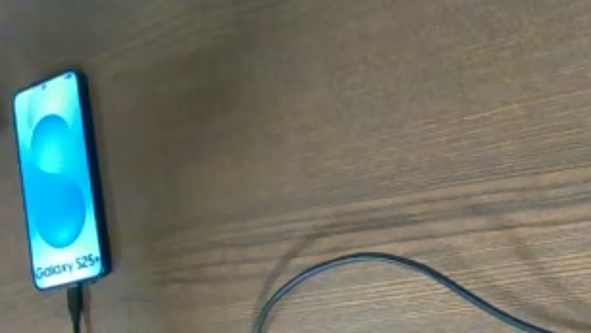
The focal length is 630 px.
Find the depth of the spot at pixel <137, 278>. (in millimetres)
470

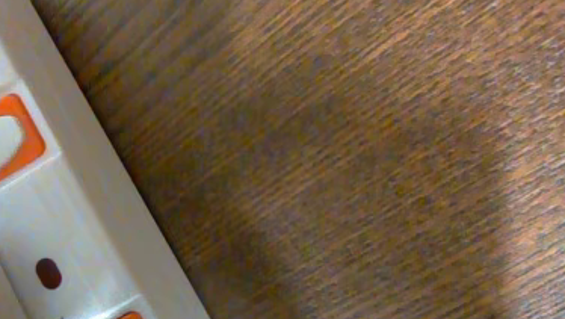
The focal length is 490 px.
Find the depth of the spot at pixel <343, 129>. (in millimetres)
106

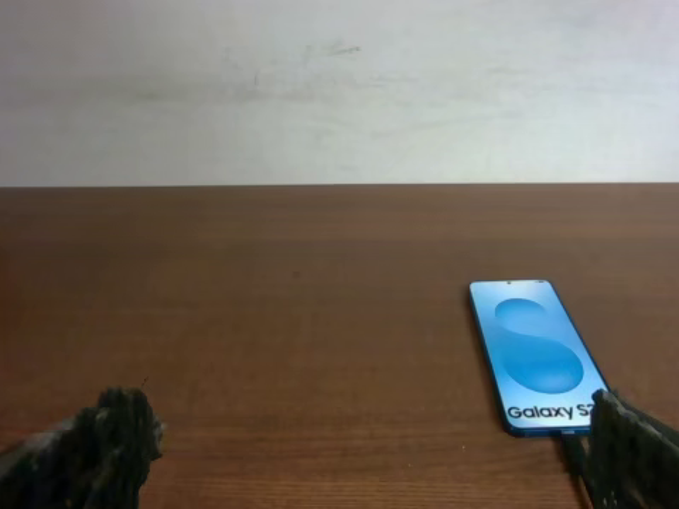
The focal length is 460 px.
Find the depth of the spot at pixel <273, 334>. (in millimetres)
377

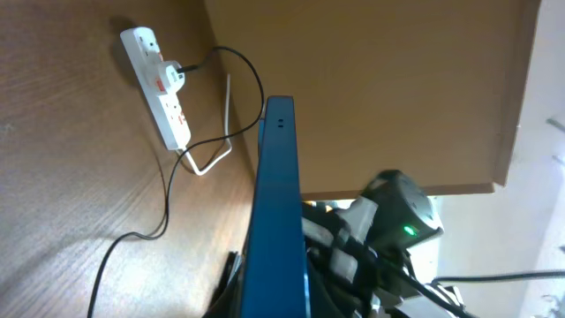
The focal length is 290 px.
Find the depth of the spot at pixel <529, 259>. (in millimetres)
2884

